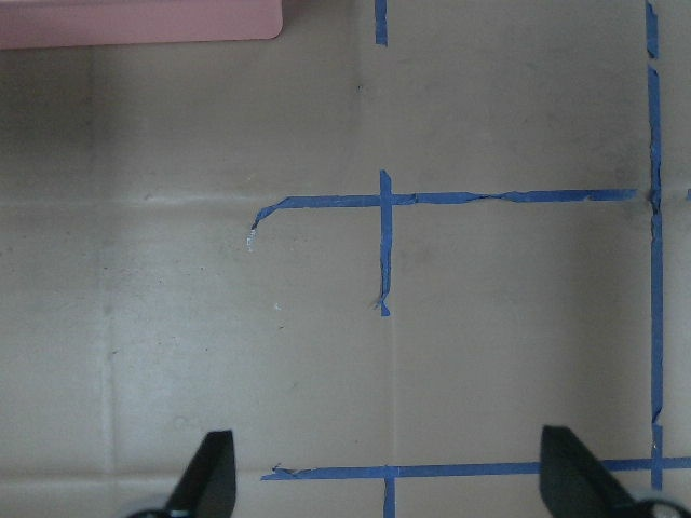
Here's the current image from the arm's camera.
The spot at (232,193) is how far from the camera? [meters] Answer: 0.438 m.
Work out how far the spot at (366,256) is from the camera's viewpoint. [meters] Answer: 0.441 m.
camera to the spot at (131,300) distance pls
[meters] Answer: 0.440 m.
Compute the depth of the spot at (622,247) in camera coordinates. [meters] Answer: 0.442 m.
